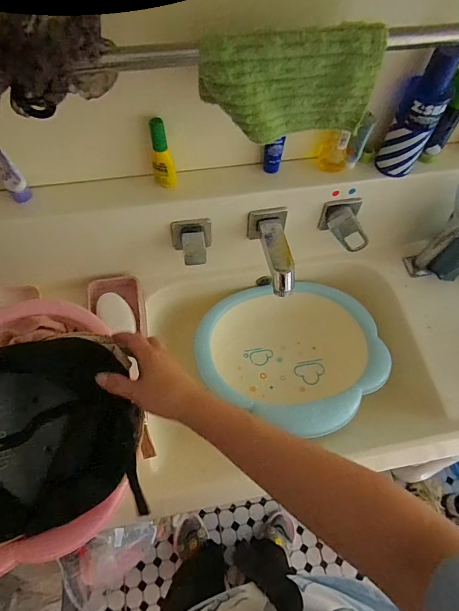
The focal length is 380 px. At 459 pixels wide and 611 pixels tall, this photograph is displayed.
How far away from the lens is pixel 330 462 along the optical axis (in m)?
0.31

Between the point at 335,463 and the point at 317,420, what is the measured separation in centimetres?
25.1

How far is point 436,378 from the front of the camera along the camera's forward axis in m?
0.61

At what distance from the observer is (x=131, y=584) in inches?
44.04

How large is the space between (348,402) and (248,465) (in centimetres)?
27.1

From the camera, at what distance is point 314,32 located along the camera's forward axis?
1.135ft

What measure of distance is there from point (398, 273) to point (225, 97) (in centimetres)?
47.0

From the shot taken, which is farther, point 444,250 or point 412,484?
point 412,484

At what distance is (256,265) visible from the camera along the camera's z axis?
70.2 cm

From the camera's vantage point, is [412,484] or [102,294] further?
[412,484]

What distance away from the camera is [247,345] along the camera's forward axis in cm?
75.8

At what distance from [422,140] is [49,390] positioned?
0.57 m

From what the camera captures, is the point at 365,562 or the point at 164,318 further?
the point at 164,318

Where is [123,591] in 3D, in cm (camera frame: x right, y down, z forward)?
(-31.2, 84.4, 111.9)

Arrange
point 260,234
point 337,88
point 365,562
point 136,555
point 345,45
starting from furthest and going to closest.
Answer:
point 136,555, point 260,234, point 337,88, point 345,45, point 365,562

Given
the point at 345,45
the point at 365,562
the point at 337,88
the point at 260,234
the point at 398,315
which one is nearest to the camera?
the point at 365,562

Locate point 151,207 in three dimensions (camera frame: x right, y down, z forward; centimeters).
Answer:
(-12.9, -16.2, 62.9)

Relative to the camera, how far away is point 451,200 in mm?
591

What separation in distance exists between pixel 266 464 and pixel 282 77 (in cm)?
36.7

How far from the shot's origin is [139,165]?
1.863ft

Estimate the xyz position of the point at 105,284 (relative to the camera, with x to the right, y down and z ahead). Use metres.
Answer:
(-0.207, -0.035, 0.633)

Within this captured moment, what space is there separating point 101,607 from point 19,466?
1.00 meters

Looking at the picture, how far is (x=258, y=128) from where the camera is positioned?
40.6 centimetres
